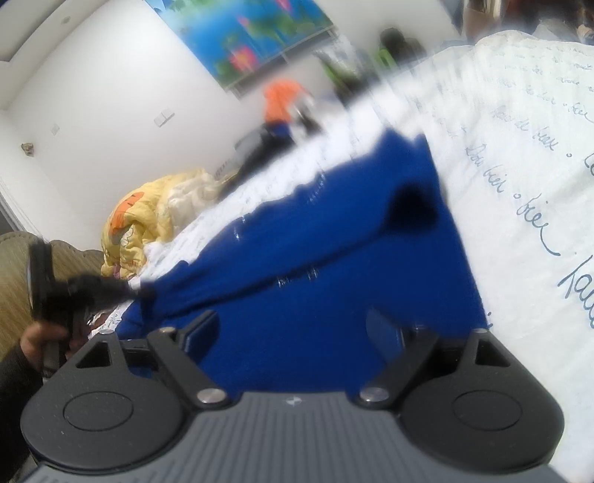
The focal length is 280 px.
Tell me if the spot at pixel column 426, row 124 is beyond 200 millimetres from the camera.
Yes.
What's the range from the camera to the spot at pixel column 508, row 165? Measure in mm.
159
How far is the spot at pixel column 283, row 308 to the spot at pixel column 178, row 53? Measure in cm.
251.9
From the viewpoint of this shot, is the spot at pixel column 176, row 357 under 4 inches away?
Yes.
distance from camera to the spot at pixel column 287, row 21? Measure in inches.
73.2
